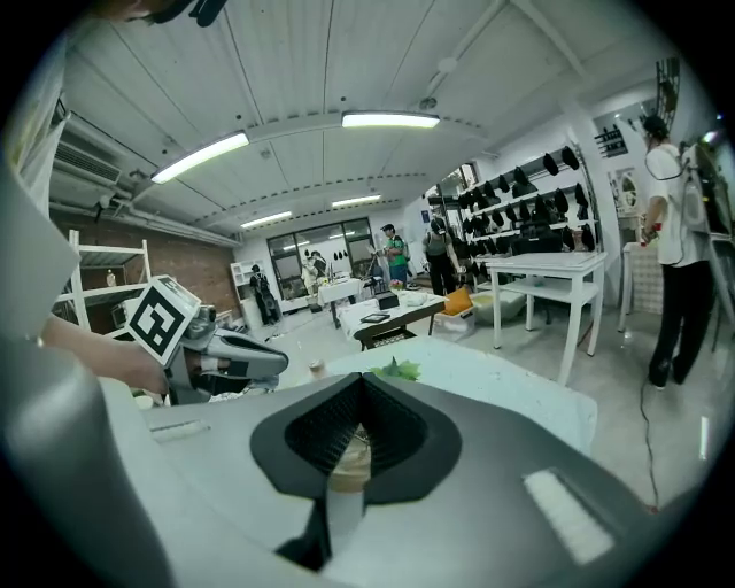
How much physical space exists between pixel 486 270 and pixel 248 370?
3.165 m

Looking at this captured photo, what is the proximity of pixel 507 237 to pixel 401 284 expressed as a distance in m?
1.923

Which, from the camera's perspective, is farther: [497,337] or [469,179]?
[469,179]

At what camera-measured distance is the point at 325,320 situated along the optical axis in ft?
11.410

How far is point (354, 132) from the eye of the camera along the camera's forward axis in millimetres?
1928

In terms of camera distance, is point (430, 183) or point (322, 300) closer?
point (322, 300)

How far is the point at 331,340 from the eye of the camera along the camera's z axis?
249.5cm

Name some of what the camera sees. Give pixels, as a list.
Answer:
- case (347, 453)

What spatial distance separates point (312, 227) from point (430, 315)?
14.287 ft

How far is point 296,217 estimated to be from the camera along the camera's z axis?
4.383 metres

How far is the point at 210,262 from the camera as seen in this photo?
3.449m

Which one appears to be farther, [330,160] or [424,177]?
[424,177]

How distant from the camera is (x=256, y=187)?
8.613 feet

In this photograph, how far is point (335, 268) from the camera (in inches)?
185.37

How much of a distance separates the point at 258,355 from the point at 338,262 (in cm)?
465.2

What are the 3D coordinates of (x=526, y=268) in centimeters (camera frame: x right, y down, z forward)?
(101.8, -14.4, 87.1)

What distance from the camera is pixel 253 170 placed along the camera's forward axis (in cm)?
210.2

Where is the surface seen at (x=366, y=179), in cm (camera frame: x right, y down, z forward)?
(1.2, -250.8, 353.9)
